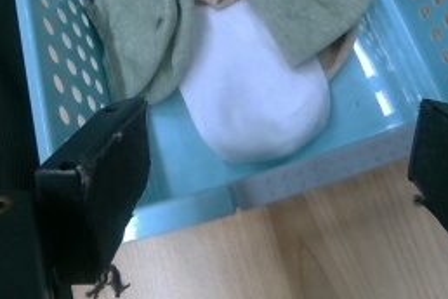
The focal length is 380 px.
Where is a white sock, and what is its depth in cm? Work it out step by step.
Position in the image: (257, 99)
Opposite edges: (198, 47), (307, 141)
Apparent span = sqrt((307 - 198)**2 + (141 - 47)**2) = 144 px
Real span ~ 8.0 cm
Distance = focal length * real span / apparent span = 380 * 8.0 / 144 = 21.1 cm
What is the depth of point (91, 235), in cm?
6.8
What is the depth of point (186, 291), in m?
0.202
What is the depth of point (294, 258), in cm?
20.5
